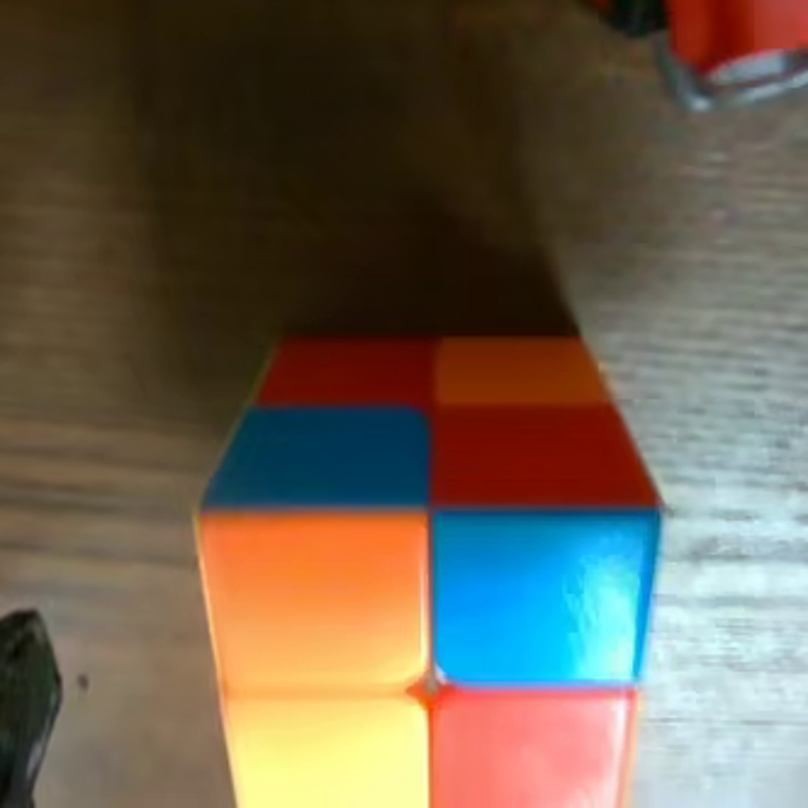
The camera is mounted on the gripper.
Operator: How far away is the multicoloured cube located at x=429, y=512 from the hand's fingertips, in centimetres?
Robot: 2.3 centimetres
